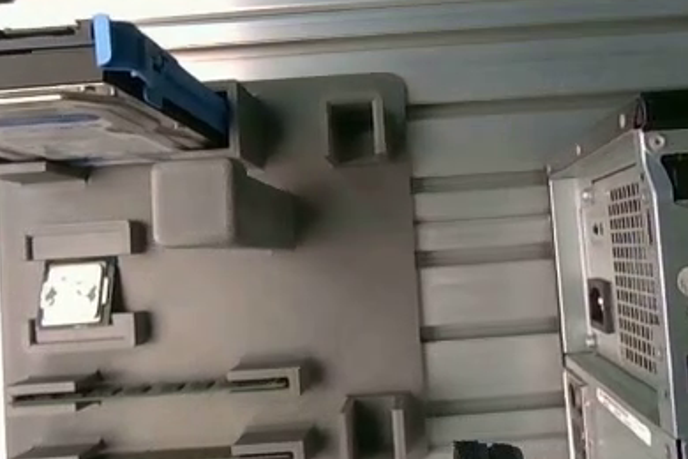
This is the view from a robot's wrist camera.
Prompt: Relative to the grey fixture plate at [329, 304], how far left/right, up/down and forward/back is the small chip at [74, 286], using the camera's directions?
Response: Left 129 mm, up 10 mm, back 10 mm.

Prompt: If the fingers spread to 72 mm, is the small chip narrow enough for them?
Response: Yes.

